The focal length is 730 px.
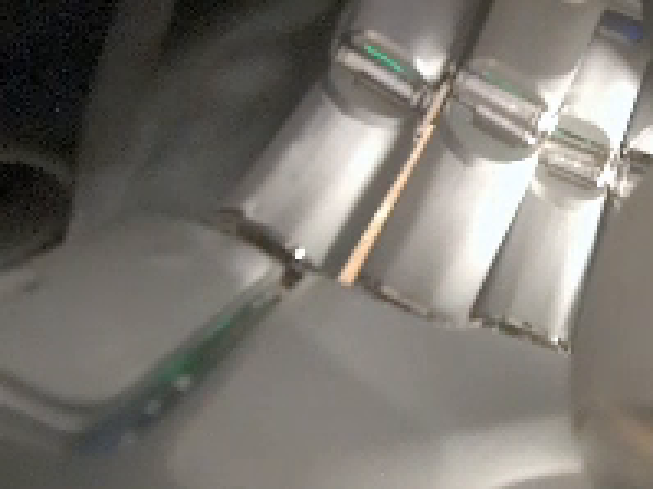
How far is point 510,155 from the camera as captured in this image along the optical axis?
0.106 meters

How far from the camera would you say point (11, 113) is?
0.573 feet

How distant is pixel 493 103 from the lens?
0.105 metres

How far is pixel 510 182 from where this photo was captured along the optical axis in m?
0.107

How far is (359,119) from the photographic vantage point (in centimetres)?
10.5

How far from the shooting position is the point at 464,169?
106 millimetres

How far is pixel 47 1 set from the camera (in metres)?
0.168
